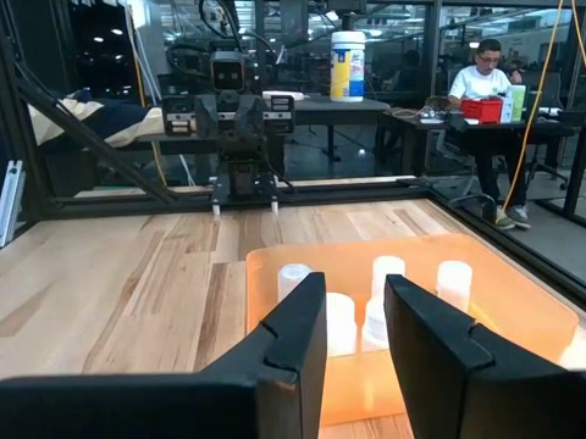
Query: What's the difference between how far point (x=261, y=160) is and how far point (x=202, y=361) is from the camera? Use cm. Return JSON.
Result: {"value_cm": 37.4}
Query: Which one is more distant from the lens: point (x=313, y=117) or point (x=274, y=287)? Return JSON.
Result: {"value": "point (x=313, y=117)"}
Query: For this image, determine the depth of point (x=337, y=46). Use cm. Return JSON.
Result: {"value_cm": 126.8}
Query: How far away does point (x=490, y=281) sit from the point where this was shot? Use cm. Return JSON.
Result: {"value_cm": 39.5}
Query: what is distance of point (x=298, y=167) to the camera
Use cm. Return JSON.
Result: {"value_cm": 326.3}
